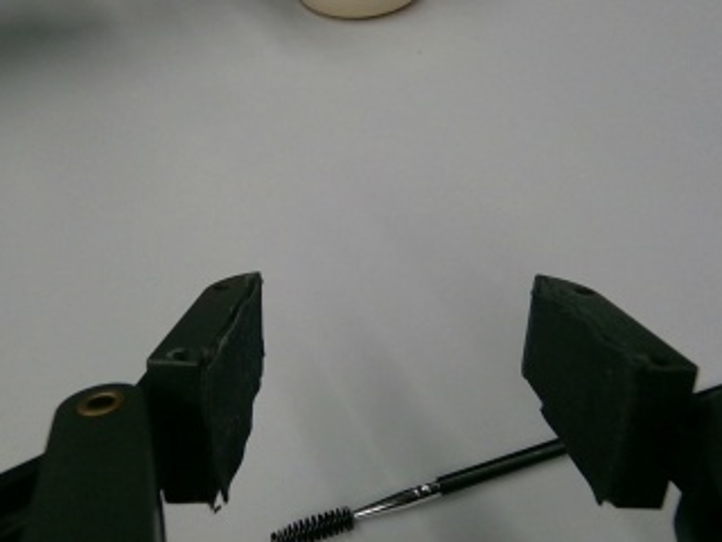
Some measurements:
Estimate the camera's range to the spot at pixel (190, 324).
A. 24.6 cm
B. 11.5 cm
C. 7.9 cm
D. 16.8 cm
C. 7.9 cm

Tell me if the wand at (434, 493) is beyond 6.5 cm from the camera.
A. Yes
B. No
A. Yes

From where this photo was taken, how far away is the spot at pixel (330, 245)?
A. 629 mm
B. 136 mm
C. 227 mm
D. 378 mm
C. 227 mm

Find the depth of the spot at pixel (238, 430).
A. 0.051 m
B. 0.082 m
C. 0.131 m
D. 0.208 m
B. 0.082 m

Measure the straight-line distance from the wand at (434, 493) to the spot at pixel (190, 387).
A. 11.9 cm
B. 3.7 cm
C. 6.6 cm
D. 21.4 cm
A. 11.9 cm

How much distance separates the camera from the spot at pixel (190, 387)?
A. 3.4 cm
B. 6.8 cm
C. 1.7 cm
B. 6.8 cm

